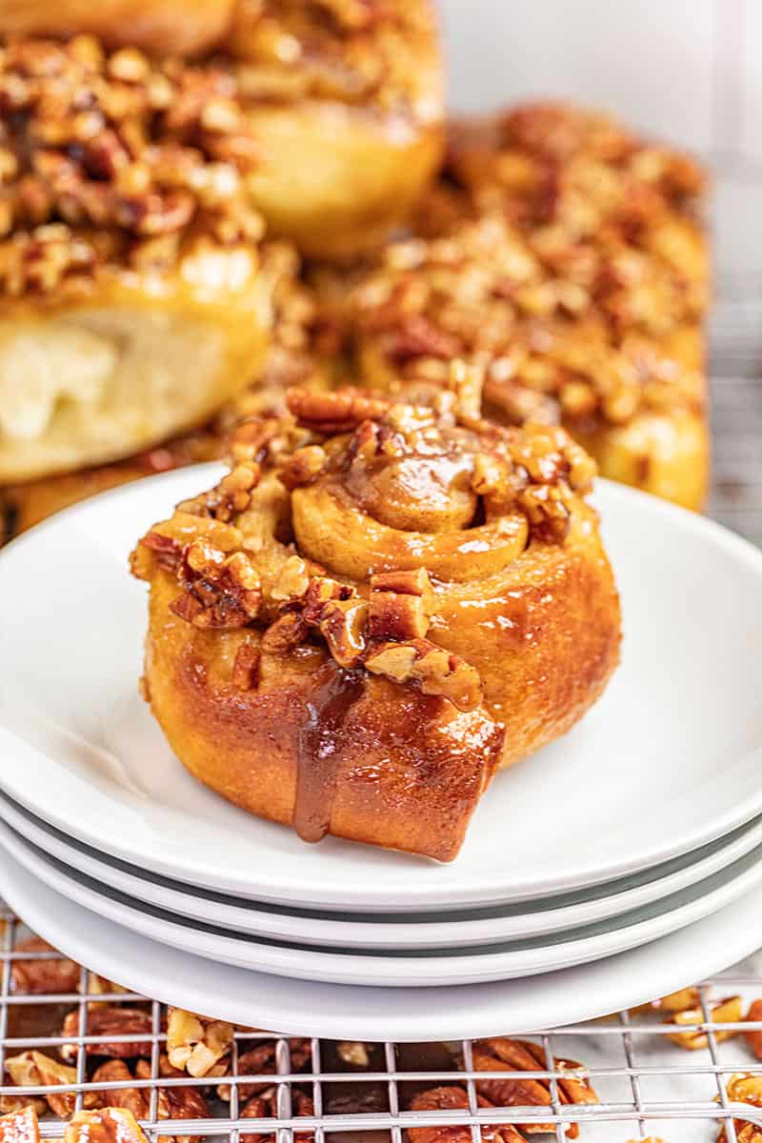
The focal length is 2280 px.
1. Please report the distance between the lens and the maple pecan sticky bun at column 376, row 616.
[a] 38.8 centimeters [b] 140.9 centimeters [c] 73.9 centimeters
[a] 38.8 centimeters
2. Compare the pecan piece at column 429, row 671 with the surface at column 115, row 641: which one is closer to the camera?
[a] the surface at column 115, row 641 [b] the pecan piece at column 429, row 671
[b] the pecan piece at column 429, row 671
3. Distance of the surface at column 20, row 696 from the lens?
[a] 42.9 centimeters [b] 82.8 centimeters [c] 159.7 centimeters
[a] 42.9 centimeters
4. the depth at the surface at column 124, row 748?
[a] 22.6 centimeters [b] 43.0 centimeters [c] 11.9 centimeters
[b] 43.0 centimeters
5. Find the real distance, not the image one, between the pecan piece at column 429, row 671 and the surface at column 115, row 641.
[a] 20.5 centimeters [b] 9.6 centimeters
[b] 9.6 centimeters
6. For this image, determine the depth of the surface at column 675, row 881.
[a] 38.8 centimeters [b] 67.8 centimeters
[a] 38.8 centimeters
